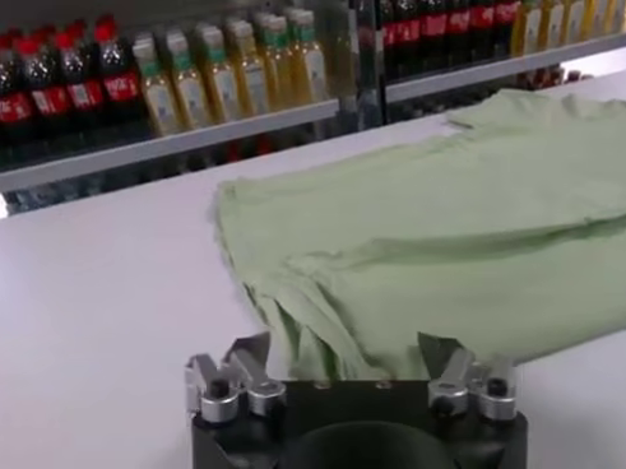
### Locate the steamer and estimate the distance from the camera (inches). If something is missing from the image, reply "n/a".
n/a

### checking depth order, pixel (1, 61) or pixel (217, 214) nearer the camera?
pixel (217, 214)

